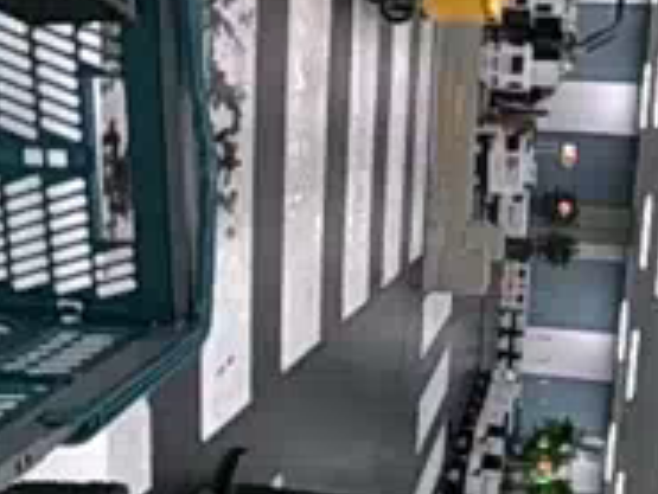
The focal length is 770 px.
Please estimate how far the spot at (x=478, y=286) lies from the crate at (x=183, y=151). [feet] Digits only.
20.8
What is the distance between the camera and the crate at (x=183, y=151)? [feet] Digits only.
1.4
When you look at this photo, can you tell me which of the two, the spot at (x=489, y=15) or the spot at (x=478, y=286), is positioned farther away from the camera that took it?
spot at (x=478, y=286)
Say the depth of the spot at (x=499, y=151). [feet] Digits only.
28.8
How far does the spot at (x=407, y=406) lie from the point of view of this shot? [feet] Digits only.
20.5
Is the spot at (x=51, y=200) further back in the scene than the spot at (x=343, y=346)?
no
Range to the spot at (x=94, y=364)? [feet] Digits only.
1.3
